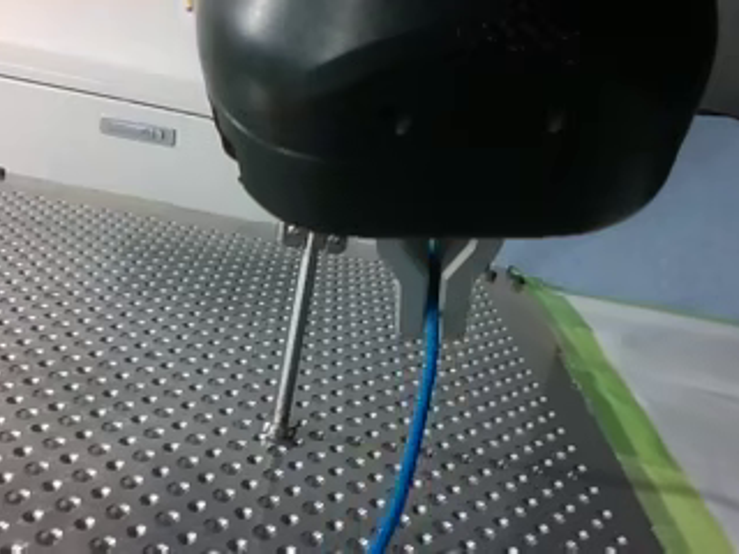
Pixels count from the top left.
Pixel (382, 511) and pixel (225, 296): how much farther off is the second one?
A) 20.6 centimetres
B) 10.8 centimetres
A
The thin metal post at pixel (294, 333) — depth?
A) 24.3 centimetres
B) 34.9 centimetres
B
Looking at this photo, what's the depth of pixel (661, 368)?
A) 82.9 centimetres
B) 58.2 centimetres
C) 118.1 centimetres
B
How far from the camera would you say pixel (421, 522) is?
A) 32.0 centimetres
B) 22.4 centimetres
A
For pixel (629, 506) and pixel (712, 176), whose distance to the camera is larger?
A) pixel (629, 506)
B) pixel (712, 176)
B
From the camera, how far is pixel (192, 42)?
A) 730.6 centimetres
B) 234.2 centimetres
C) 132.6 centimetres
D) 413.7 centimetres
C
